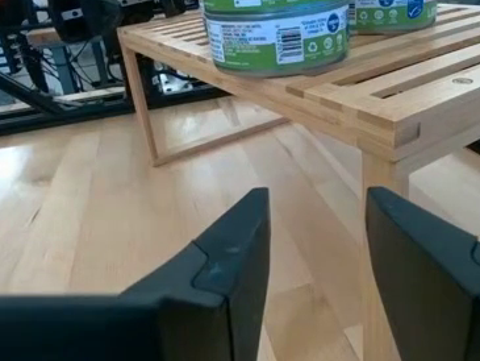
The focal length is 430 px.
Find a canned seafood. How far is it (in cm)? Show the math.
Position in the image: (275, 44)
Endpoints: (211, 48), (347, 34)
Apparent size = √((347 − 211)² + (48 − 34)²) = 137 px
Actual size ≈ 8.2 cm
Distance from the camera = focal length × actual size / apparent size = 430 × 8.2 / 137 = 25.7 cm
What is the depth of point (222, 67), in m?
0.264
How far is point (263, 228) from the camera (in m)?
0.086
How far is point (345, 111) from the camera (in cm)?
19.6
